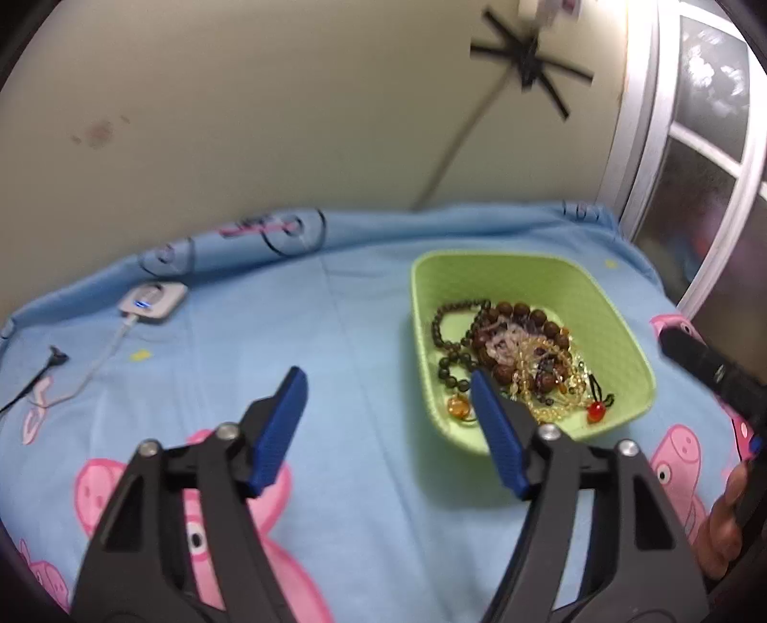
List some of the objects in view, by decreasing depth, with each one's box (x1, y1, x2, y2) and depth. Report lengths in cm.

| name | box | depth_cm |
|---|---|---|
| white electronic device | [118, 282, 188, 320] | 25.2 |
| green plastic basket | [411, 251, 655, 454] | 24.9 |
| dark bead bracelet | [431, 299, 491, 393] | 22.2 |
| red bead pendant | [587, 402, 606, 424] | 17.7 |

